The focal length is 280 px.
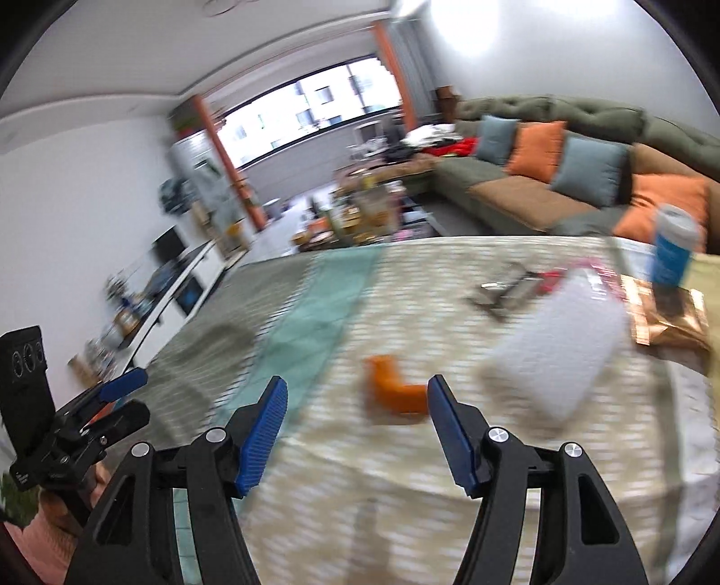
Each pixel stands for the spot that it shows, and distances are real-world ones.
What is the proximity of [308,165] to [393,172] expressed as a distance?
2.689 metres

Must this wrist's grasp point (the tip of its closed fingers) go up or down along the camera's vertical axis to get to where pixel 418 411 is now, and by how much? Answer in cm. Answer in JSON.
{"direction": "down", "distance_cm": 3.1}

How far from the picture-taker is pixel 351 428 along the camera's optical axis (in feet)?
0.598

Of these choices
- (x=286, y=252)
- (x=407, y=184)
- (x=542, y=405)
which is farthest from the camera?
(x=286, y=252)

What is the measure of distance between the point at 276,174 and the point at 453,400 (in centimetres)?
486.7

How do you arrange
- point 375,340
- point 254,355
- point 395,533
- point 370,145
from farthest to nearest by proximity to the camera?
1. point 370,145
2. point 254,355
3. point 375,340
4. point 395,533

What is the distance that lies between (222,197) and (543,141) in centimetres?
323.4

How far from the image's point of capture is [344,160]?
13.367ft

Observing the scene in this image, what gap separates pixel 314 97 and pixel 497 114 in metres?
3.416

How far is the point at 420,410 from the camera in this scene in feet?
0.567

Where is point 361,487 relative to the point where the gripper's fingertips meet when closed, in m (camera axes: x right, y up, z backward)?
(0.002, -0.073, -0.017)

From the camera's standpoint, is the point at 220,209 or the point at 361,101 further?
the point at 361,101

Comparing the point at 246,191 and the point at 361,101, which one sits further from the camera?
the point at 361,101

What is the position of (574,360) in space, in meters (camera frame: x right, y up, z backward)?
(0.143, -0.033, -0.137)

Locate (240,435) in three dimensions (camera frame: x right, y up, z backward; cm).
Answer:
(-3.7, -4.0, -7.6)

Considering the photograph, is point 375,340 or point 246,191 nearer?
point 375,340

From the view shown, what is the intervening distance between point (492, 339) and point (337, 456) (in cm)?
14.3

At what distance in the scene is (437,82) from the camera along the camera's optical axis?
2486 millimetres

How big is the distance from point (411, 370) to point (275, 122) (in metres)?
5.053

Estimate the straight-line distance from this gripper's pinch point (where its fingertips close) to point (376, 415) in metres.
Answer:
0.068

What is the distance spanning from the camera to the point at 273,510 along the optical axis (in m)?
0.145

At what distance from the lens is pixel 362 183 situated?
1660mm

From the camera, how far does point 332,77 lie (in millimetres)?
3375

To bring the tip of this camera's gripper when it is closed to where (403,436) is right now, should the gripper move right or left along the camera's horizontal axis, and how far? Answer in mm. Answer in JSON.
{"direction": "right", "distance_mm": 30}

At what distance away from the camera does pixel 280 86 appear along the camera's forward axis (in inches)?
133.23

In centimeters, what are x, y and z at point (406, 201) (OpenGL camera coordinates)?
(24.8, 53.9, -128.1)

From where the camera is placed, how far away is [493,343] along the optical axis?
19.2 centimetres
